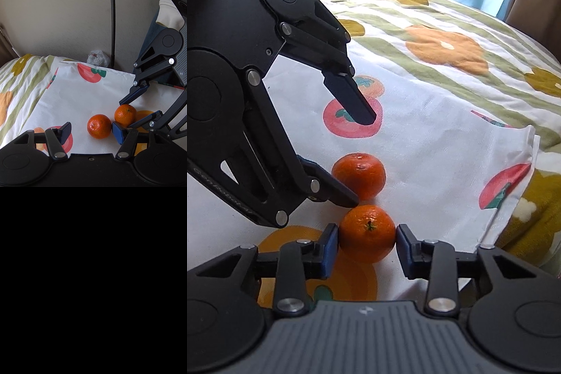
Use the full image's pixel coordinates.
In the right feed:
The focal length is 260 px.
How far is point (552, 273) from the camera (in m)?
0.435
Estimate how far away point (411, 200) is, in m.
0.201
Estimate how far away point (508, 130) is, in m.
0.247
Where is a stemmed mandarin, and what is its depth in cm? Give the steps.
Location: (367, 233)
Edges: (367, 204), (367, 263)
Apparent span = 263 - 204 = 59 px
Actual span ≈ 3.3 cm
Distance = focal length * actual span / apparent span = 260 * 3.3 / 59 = 14.5 cm
